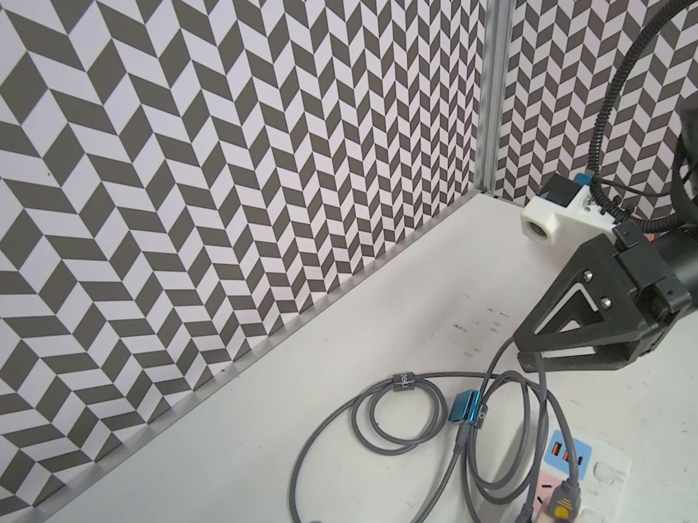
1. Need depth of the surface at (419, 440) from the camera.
14.0 inches
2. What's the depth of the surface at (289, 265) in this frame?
20.1 inches
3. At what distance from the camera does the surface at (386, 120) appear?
21.5 inches
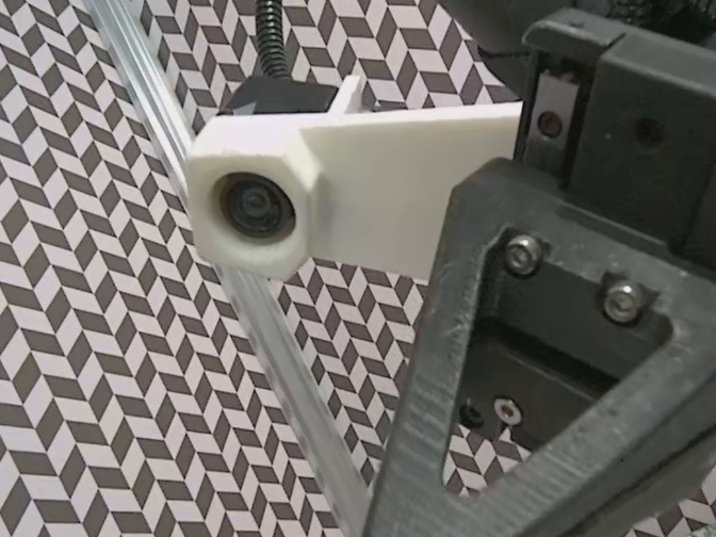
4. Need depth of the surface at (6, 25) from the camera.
25.8 inches
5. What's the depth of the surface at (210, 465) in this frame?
25.9 inches
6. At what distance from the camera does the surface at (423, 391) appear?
4.8 inches
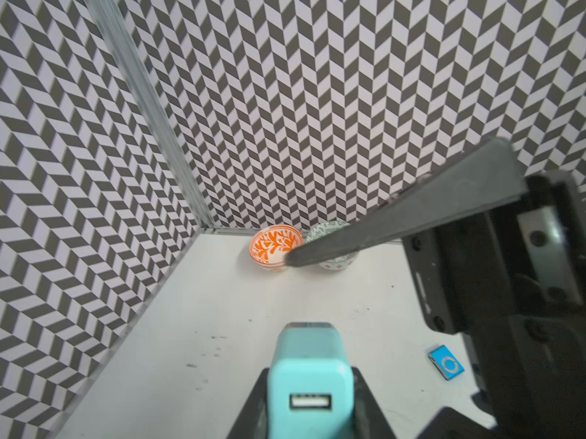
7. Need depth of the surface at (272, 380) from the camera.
2.8 inches
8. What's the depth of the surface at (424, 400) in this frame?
12.7 inches
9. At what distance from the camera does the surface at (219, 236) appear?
26.1 inches
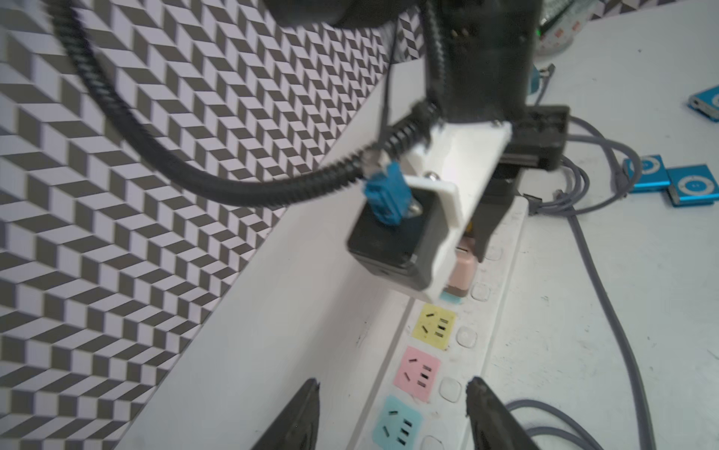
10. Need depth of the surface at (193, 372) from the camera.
14.9 inches
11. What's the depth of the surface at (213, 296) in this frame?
18.0 inches
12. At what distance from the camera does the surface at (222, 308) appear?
16.8 inches
